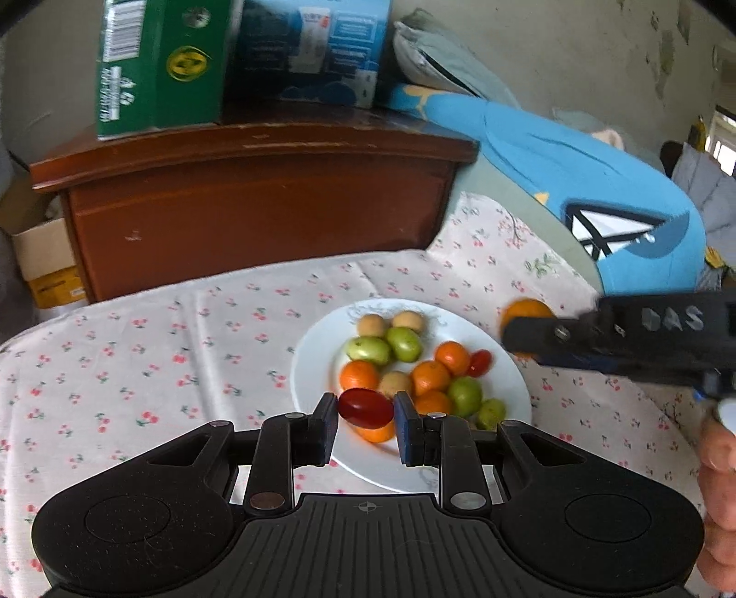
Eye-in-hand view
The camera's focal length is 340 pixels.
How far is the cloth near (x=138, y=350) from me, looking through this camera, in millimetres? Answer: 258 millimetres.
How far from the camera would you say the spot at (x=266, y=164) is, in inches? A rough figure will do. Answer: Roughly 12 inches from the viewpoint.
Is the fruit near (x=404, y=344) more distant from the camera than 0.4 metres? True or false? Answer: False.
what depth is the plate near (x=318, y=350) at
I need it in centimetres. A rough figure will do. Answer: Maybe 29 centimetres.
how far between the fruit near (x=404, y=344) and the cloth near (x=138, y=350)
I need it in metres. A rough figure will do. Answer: The distance is about 0.24 metres.
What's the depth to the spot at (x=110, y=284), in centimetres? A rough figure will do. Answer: That's 28 centimetres.
